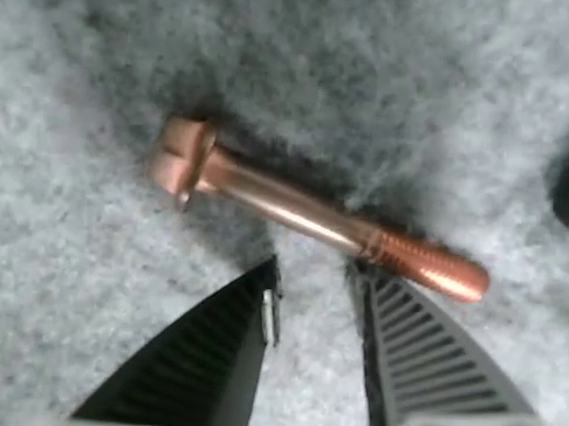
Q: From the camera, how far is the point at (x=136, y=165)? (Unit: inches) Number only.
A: 4.6
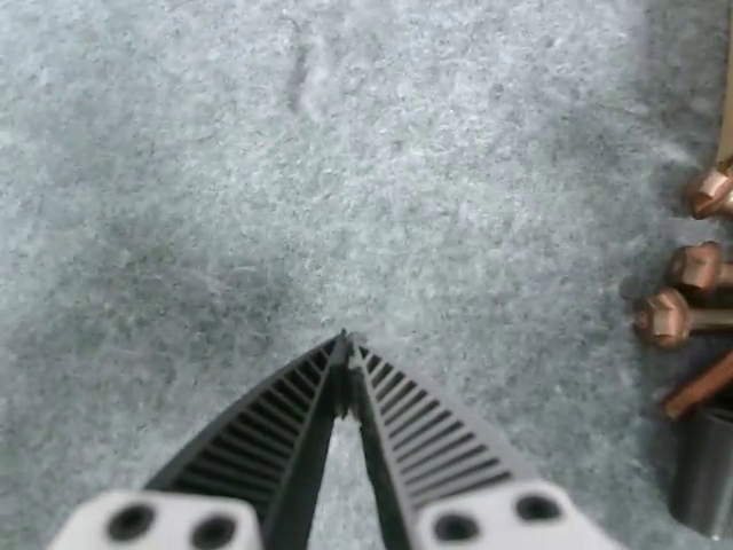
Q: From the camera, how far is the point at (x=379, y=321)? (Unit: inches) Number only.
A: 7.1
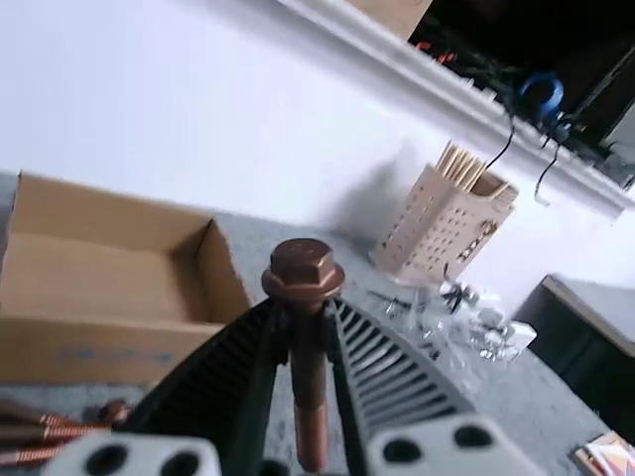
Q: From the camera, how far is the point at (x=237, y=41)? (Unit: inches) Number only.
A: 17.2
